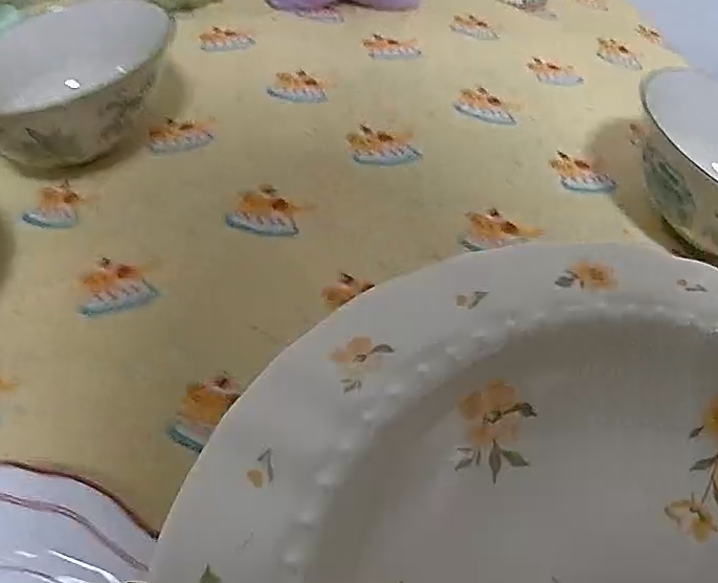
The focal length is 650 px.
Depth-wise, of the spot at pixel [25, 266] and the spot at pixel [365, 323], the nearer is the spot at pixel [365, 323].
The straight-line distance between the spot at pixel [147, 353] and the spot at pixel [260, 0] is 34.3 cm.
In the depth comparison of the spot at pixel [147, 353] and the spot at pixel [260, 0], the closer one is the spot at pixel [147, 353].
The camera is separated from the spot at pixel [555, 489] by 12.9 cm.
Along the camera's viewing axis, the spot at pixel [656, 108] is 30.7 cm out.
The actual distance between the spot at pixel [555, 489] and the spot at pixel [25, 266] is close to 26.9 cm.
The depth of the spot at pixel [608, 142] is 38.0 cm.
